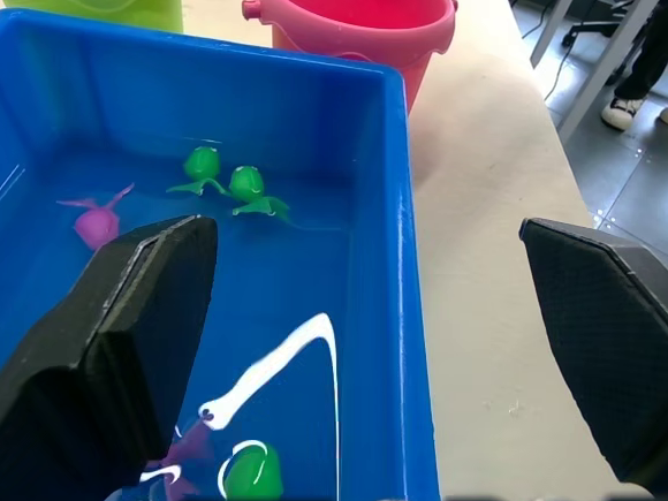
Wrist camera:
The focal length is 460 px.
Which has the lower depth value, the spot at (190, 145) or the spot at (288, 396)?

The spot at (288, 396).

Length of the straight line joining the spot at (55, 237) and the spot at (407, 245)?

0.173 metres.

Between the spot at (55, 237) and the spot at (407, 245), which is at greater depth?

The spot at (55, 237).

Which of the spot at (483, 205) or the spot at (265, 394) is the shorter distance from the camera?

The spot at (265, 394).

Q: distance between the spot at (77, 53) and the spot at (288, 396)?

0.191 metres.

In this picture, how far from the camera is the spot at (77, 53)?

0.223 metres.

